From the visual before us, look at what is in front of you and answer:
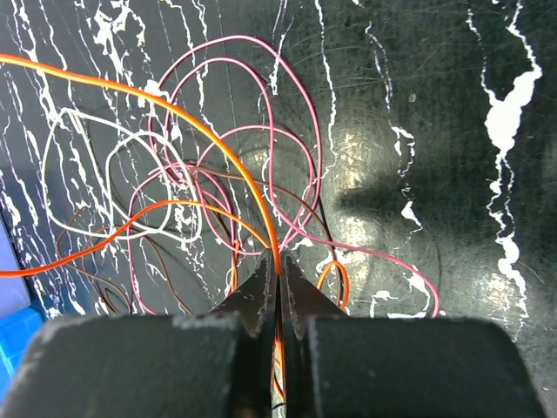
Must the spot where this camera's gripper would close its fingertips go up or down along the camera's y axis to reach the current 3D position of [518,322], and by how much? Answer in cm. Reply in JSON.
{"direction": "down", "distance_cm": 2.7}

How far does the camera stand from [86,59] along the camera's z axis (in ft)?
0.772

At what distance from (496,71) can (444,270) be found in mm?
83

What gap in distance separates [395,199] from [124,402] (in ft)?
0.467

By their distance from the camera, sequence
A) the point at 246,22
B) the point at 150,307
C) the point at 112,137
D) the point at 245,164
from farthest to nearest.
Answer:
the point at 150,307, the point at 112,137, the point at 245,164, the point at 246,22

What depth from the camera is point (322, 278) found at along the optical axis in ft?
0.617

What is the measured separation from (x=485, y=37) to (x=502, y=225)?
71 millimetres

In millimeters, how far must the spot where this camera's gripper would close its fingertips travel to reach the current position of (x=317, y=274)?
50

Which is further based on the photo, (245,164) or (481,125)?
(245,164)

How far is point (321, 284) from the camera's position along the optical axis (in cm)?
19.0

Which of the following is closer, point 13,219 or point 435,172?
point 435,172

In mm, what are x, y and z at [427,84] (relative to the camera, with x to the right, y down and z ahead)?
(57, -50, 132)

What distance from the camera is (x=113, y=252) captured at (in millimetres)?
303

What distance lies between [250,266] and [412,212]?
0.352 ft

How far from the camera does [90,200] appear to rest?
0.967 feet

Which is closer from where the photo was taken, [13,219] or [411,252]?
[411,252]

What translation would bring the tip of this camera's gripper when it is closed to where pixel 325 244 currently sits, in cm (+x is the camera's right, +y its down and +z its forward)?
(2.5, -0.3, 3.2)

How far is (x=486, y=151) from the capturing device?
129mm

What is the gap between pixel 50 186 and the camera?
1.069 feet

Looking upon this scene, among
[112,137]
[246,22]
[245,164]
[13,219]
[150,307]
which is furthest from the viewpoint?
[13,219]

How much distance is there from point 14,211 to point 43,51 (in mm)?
223

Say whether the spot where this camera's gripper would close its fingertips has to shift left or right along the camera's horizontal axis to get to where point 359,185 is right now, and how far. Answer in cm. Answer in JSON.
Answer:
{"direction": "right", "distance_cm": 3.8}

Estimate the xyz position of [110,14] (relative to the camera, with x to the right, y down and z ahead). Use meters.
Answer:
(-0.106, -0.123, 0.209)

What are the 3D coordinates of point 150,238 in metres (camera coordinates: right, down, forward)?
(-0.102, 0.020, 0.264)

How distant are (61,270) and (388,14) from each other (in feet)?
1.327

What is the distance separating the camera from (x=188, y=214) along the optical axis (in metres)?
0.232

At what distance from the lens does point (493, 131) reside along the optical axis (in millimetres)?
126
